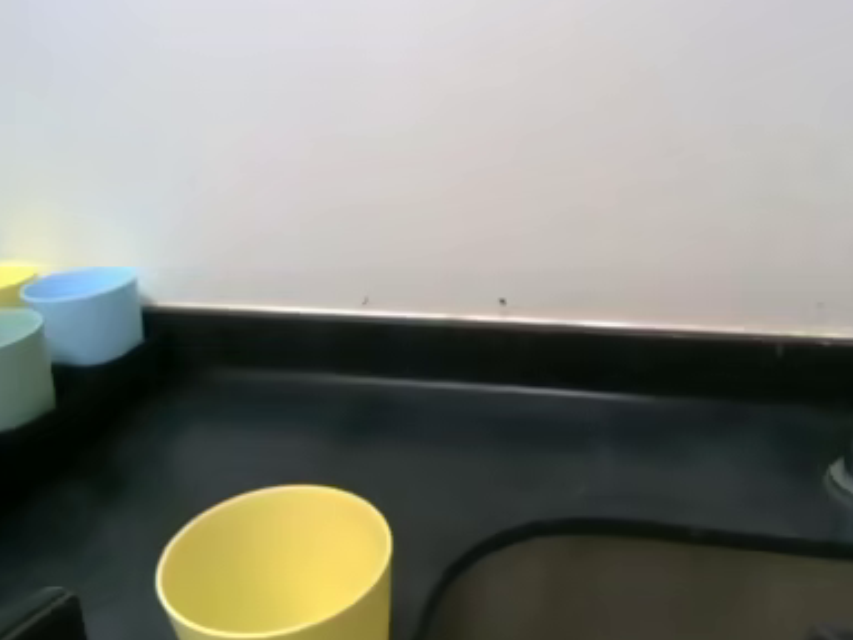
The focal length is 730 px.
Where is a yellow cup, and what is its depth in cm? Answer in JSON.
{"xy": [276, 567], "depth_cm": 27.7}
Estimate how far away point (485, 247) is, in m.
0.493
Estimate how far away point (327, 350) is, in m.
0.540
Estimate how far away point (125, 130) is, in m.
0.513
